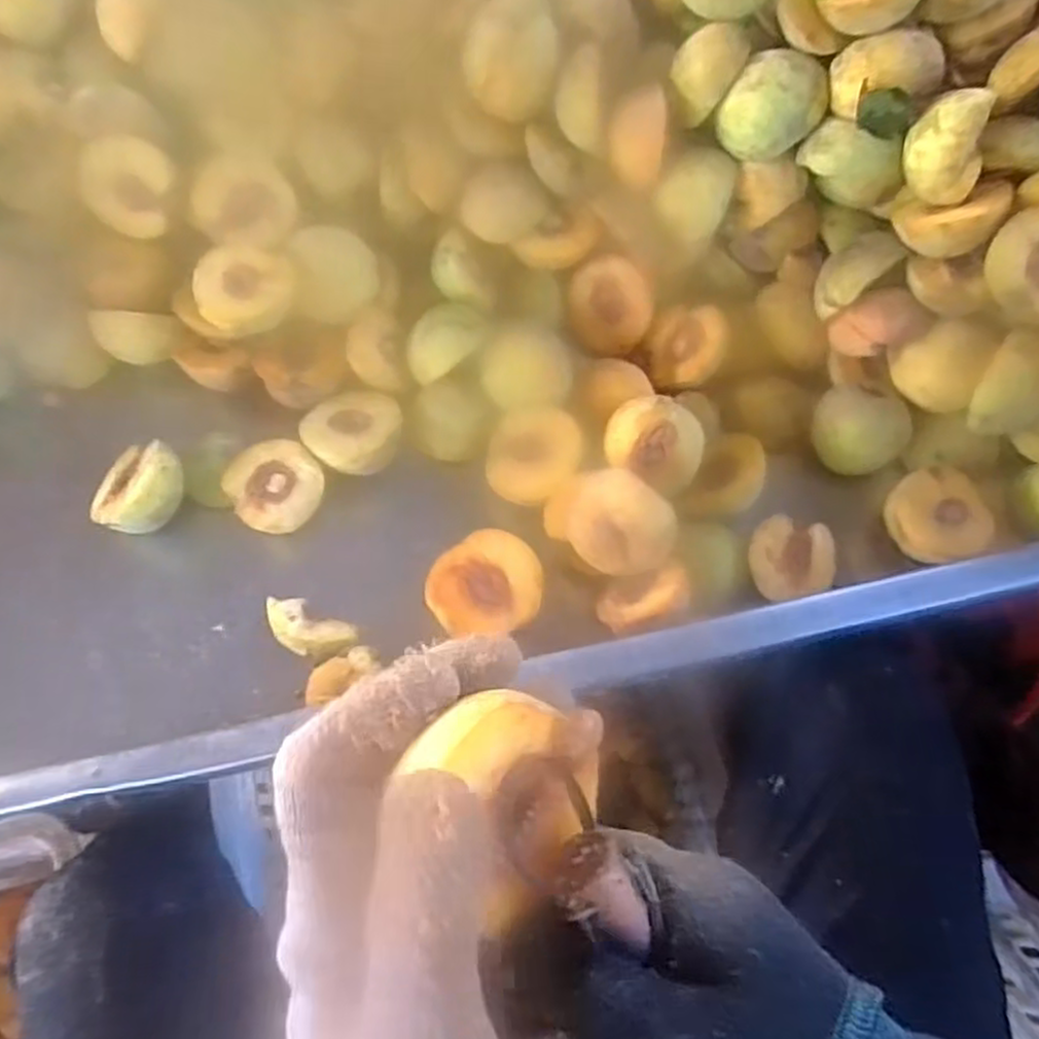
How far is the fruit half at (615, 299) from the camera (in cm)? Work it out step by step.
Opposite edges: (610, 255), (610, 356)
True size ≈ 7.1 cm
Apparent size = 356 − 255 = 101 px
Focal length ≈ 780 px
Distance = focal length × true size ÷ apparent size = 780 × 7.1 ÷ 101 = 54.8 cm
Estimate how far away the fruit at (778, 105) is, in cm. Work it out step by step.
Opposite edges: (717, 108), (827, 108)
True size ≈ 6.5 cm
Apparent size = 827 − 717 = 110 px
Distance = focal length × true size ÷ apparent size = 780 × 6.5 ÷ 110 = 46.1 cm
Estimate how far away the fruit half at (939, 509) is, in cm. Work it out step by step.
Opposite edges: (882, 516), (994, 516)
True size ≈ 6.8 cm
Apparent size = 994 − 882 = 112 px
Distance = focal length × true size ÷ apparent size = 780 × 6.8 ÷ 112 = 47.4 cm
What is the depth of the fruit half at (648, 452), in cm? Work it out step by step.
Opposite edges: (609, 419), (699, 468)
True size ≈ 6.2 cm
Apparent size = √((699 − 609)² + (468 − 419)²) = 102 px
Distance = focal length × true size ÷ apparent size = 780 × 6.2 ÷ 102 = 47.4 cm
